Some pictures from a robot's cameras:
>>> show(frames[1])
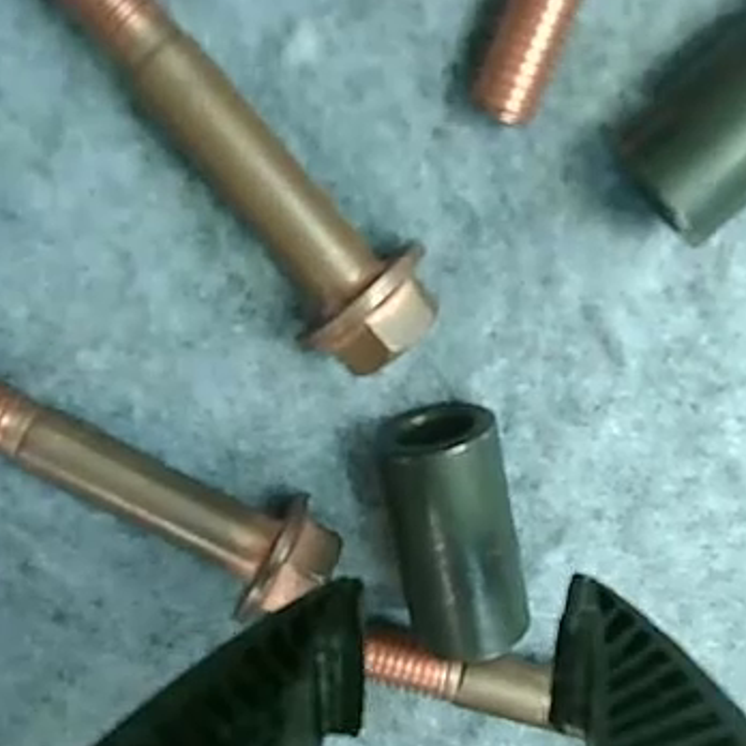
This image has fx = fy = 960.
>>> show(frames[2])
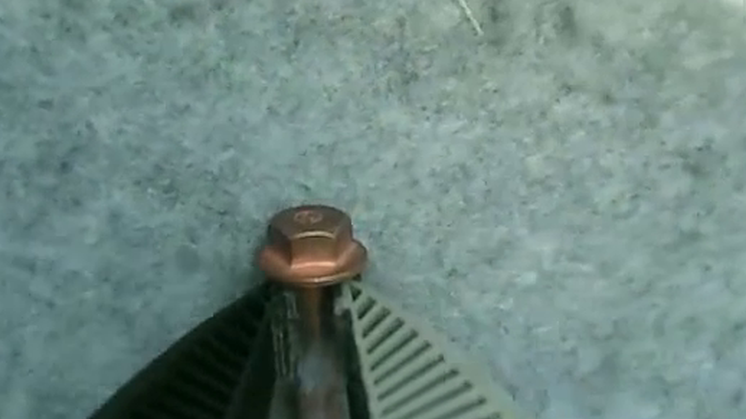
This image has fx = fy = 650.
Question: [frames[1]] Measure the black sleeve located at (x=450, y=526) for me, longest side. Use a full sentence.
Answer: Measured end to end, the black sleeve located at (x=450, y=526) is approximately 1.5 inches.

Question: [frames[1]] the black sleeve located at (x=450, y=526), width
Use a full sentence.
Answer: The width across the black sleeve located at (x=450, y=526) works out to 0.7 inches.

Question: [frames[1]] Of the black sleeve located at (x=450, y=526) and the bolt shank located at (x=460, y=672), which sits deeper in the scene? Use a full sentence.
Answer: Between the black sleeve located at (x=450, y=526) and the bolt shank located at (x=460, y=672), the object deeper in the scene is the bolt shank.

